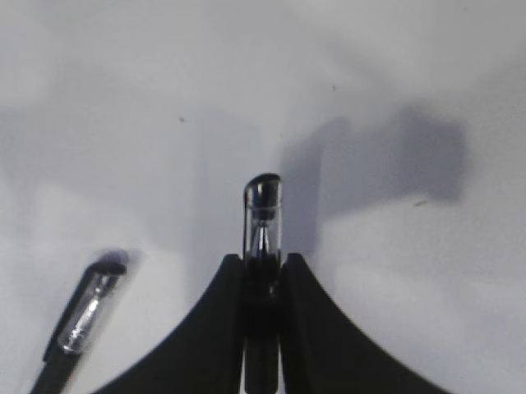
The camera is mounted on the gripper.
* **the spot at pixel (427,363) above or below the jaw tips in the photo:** Below.
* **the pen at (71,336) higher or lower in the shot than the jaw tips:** Lower.
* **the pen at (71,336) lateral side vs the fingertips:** Left.
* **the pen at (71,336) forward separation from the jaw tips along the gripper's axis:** 1 centimeter.
